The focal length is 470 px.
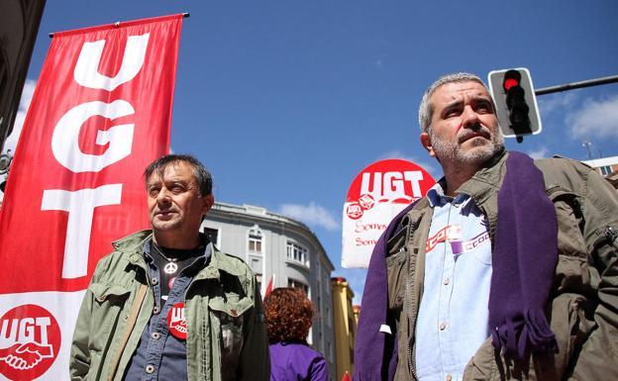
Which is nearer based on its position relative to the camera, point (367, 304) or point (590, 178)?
point (590, 178)

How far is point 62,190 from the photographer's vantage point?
4.14m

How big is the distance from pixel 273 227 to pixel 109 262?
3642cm

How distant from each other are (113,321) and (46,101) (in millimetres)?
3112

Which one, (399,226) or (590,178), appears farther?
(399,226)

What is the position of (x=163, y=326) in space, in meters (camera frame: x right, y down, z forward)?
(-0.74, 0.69, 2.42)

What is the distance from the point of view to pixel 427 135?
8.51ft

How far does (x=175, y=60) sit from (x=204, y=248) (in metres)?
2.73

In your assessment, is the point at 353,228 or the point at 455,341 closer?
the point at 455,341

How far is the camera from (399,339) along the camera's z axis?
2.08 meters

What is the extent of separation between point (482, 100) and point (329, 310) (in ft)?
153

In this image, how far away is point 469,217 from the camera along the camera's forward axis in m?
2.08

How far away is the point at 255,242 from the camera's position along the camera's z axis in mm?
37750

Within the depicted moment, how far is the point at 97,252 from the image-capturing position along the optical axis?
3.89 m

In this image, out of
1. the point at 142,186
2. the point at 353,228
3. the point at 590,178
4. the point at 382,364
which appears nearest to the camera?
the point at 590,178

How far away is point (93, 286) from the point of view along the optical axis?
2604 millimetres

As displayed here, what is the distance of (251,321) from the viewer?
106 inches

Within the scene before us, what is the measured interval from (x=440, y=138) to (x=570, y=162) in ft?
2.24

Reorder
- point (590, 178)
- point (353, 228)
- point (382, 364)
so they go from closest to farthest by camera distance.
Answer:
point (590, 178) → point (382, 364) → point (353, 228)

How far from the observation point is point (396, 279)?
7.46ft

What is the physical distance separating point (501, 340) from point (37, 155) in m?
4.23

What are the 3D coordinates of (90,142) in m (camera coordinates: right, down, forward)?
(-2.02, -0.44, 4.39)

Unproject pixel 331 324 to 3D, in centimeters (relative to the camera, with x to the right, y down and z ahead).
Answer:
(223, 1339, 4750)
